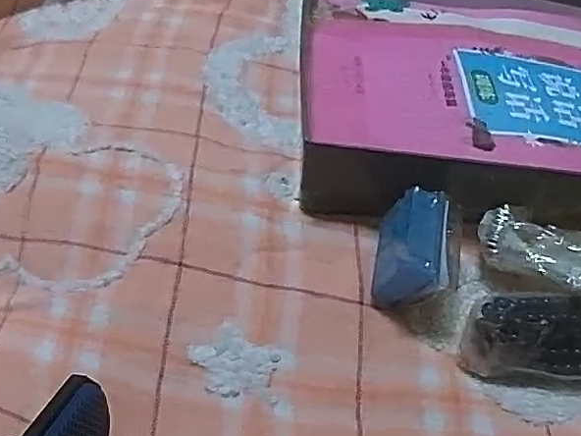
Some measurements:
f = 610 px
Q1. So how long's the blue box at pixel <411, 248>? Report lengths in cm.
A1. Approximately 4.9 cm

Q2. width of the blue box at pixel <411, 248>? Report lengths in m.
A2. Approximately 0.033 m

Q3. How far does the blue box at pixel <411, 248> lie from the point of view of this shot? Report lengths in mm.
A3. Approximately 233 mm

